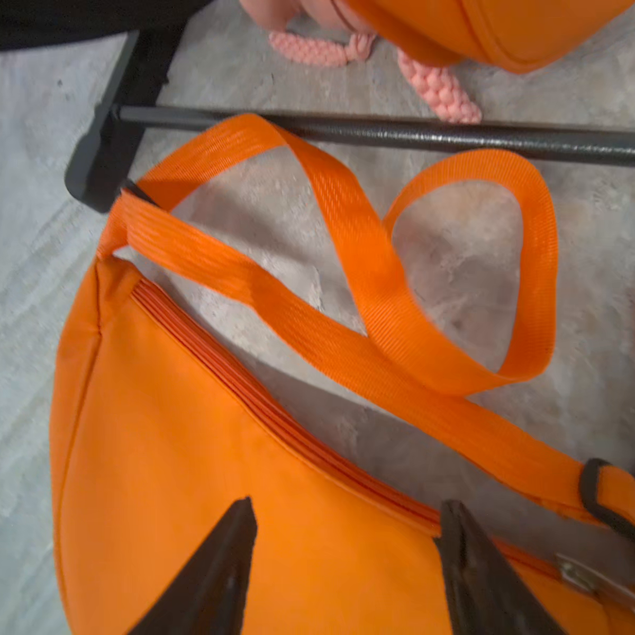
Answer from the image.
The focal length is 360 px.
- Moving the orange bag at (172, 437) away from the photo's centre by pushing: which side is the pusher on, left or right?
- right
- If one arm comes in from the left edge of the photo and another from the right, which arm is nearer to the orange bag at (172, 437), right or left?
- left
